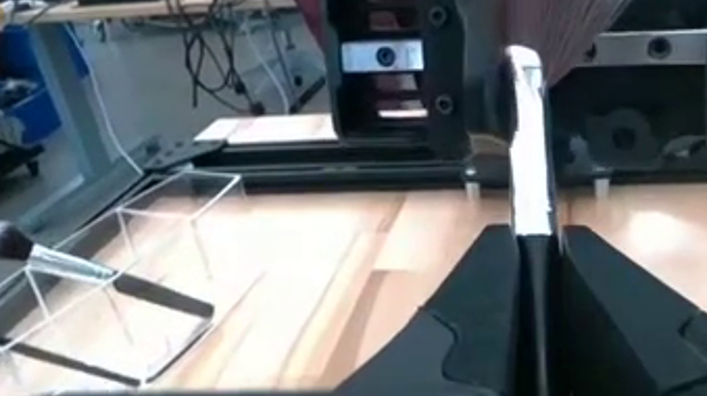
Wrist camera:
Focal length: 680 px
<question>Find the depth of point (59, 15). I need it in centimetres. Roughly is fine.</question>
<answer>210 centimetres.</answer>
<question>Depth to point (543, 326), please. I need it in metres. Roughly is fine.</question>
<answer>0.09 metres.</answer>
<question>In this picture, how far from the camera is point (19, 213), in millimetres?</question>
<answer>2786 millimetres.</answer>
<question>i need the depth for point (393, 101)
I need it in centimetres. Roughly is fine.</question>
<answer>22 centimetres.</answer>
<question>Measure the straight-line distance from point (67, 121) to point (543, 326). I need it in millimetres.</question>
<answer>2976 millimetres.</answer>
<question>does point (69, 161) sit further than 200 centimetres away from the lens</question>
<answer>Yes.</answer>
